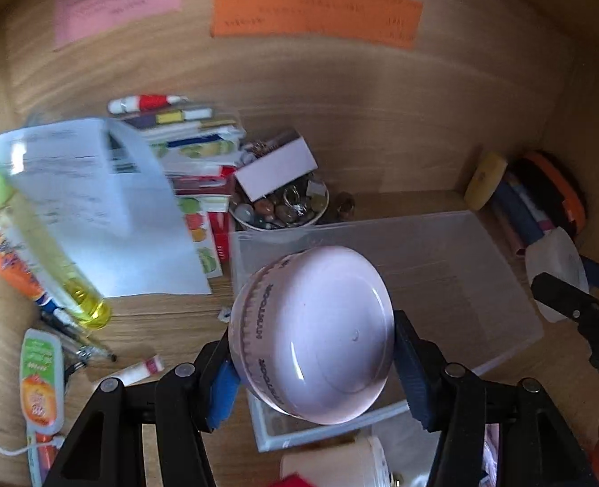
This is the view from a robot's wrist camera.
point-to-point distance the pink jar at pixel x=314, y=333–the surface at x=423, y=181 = 38.3 cm.
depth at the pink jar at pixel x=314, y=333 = 7.0 cm.
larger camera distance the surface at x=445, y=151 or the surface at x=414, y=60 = The surface at x=445, y=151.
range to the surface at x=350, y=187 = 36.9 cm.
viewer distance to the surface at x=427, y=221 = 25.6 cm.
